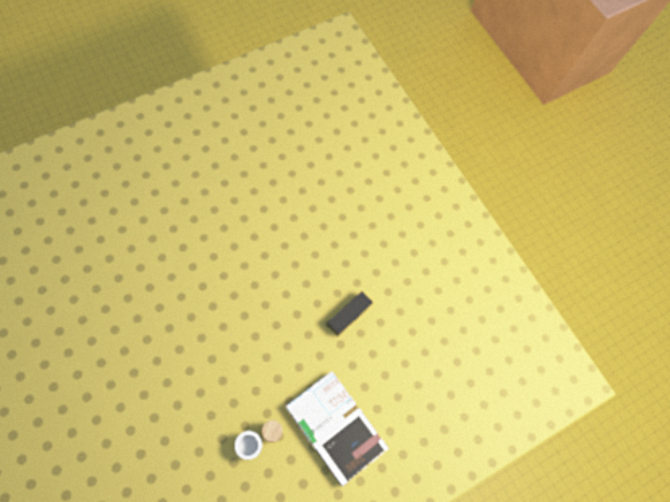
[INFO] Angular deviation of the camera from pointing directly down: 21°
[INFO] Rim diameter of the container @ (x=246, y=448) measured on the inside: 3.0 centimetres
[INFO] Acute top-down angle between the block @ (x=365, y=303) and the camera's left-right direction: 44°
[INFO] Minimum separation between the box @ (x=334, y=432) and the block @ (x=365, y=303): 5.7 centimetres
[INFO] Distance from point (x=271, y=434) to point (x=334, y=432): 9.4 centimetres
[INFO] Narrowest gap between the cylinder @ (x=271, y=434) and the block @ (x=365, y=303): 16.1 centimetres
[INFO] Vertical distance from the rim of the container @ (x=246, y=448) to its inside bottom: 2.5 centimetres
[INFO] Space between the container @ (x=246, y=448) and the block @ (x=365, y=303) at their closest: 19.3 centimetres
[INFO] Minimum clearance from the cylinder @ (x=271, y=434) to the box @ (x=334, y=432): 2.3 centimetres
